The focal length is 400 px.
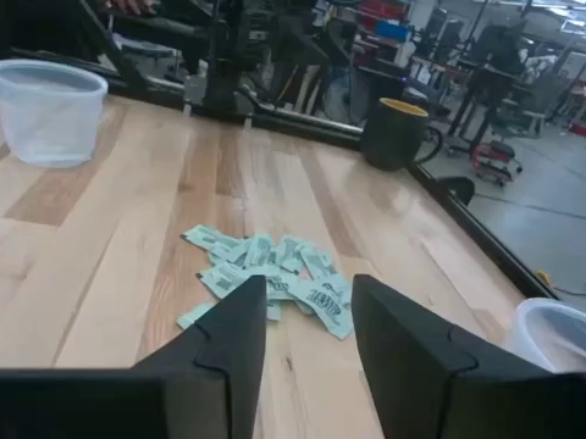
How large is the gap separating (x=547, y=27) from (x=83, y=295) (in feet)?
14.90

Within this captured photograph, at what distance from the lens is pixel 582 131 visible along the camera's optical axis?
3.95 metres

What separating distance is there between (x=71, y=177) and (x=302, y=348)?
291mm

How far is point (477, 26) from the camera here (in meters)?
3.71

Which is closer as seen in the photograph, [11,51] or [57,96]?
[57,96]

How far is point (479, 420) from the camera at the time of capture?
53mm

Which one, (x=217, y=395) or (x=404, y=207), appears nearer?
(x=217, y=395)

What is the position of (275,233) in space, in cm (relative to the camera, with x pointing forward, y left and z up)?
(42.6, 2.0, -1.5)

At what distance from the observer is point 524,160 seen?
4052mm

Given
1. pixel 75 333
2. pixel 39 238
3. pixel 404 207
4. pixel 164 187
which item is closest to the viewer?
pixel 75 333

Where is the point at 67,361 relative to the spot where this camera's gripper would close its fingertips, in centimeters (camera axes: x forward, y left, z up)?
(11.9, 14.0, -6.6)

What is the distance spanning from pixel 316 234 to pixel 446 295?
0.15 metres

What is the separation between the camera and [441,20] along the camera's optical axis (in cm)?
369.7

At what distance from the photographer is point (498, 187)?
12.507 ft

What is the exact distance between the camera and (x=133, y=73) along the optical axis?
67.0 centimetres

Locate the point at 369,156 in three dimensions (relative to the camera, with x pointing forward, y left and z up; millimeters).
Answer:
(729, -137, 114)

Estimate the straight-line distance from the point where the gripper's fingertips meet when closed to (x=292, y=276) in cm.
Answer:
25.7

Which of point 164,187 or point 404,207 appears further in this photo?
point 404,207

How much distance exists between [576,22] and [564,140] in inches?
41.83

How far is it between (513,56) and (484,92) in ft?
1.24

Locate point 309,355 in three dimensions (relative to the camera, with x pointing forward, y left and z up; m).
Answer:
(0.293, -0.012, -0.100)

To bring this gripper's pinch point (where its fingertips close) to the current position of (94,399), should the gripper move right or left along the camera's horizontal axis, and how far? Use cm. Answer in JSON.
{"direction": "left", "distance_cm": 2.3}

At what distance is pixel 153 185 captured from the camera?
43.5 cm

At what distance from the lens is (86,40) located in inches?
27.89

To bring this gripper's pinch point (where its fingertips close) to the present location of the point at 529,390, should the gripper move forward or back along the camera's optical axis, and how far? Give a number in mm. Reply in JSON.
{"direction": "back", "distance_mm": 65}

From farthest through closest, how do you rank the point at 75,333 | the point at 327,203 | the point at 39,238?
the point at 327,203
the point at 39,238
the point at 75,333

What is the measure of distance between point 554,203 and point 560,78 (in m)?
1.19
